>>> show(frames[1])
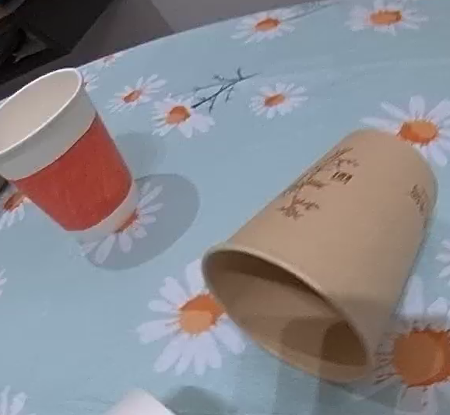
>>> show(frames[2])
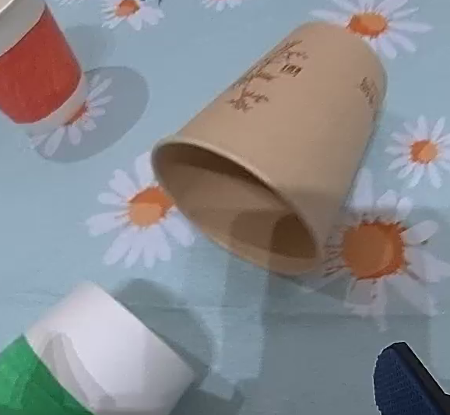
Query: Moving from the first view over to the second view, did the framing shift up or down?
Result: down
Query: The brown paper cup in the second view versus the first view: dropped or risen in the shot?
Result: risen
